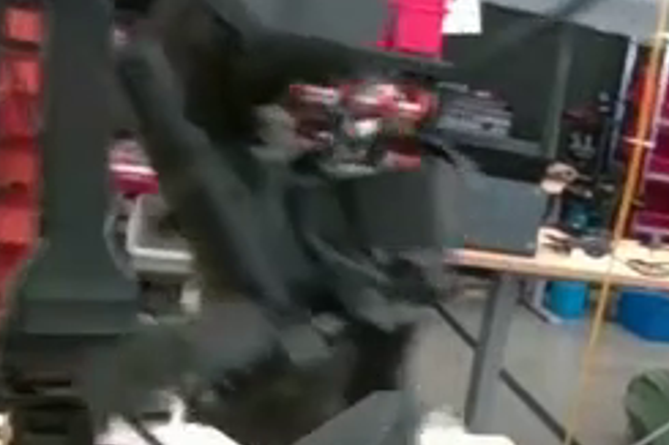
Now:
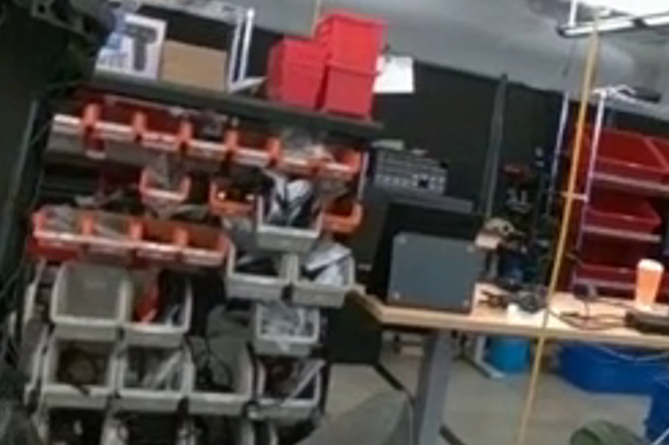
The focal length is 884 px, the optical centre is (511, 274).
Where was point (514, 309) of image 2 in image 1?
[578, 254]
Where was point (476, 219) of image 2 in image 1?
[541, 163]
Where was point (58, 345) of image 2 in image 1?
[137, 275]
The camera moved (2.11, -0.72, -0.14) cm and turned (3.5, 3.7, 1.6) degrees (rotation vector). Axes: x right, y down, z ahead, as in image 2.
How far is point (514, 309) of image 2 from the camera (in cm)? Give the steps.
Match in image 1: (578, 254)
Lens distortion: small
Without the rotation = (578, 254) rotated by (-3.5, -3.7, -1.6) degrees = (521, 307)
Parallax in x = 521 - 514 = 7 px, too small to triangulate
Depth ≈ 250.8 cm
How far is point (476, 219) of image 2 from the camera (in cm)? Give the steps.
Match in image 1: (541, 163)
Lens distortion: small
Without the rotation = (541, 163) rotated by (-3.5, -3.7, -1.6) degrees = (482, 218)
Parallax in x = 482 - 476 = 6 px, too small to triangulate
Depth ≈ 235.9 cm
